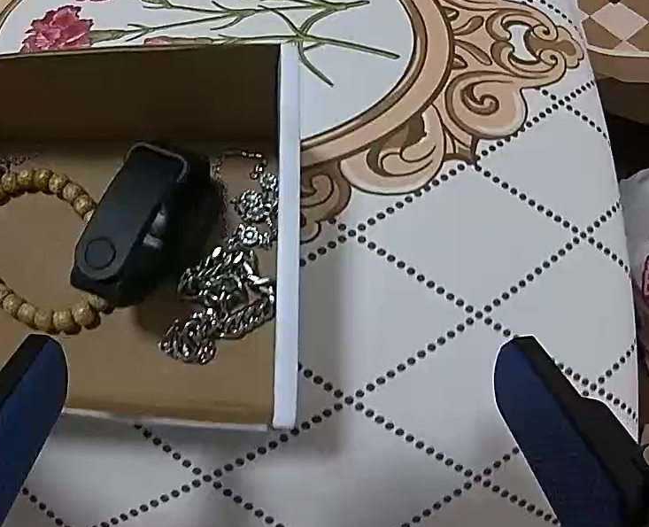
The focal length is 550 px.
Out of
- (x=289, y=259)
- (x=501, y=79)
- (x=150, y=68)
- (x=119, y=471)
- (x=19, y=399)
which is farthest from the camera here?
(x=501, y=79)

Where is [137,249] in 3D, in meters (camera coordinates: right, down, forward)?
(-0.059, -0.004, 0.167)

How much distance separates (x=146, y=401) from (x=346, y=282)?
94mm

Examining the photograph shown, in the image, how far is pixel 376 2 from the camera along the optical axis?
0.26m

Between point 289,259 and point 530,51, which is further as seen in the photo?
point 530,51

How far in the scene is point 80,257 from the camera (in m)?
0.16

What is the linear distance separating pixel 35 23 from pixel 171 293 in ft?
0.57

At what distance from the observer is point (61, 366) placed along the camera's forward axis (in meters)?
0.11

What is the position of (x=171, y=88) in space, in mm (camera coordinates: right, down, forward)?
(-56, -64, 188)

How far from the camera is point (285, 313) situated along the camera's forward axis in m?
0.15

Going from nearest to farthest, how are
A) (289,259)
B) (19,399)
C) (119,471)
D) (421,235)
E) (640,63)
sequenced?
(19,399) → (289,259) → (119,471) → (421,235) → (640,63)

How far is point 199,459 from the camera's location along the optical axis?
20.3 cm

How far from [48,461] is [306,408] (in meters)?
0.11

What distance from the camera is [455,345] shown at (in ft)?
0.72

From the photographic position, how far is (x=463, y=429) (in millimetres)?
211

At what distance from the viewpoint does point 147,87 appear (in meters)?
0.19

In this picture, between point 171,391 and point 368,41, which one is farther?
point 368,41

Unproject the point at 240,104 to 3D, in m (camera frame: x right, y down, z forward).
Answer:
(-0.032, -0.060, 0.201)

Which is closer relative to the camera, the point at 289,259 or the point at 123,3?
the point at 289,259

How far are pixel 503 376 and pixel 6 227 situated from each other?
0.700ft

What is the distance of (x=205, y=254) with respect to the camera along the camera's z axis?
0.22 metres

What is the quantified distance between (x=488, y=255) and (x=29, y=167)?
209 mm

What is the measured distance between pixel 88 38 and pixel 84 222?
10.3 cm
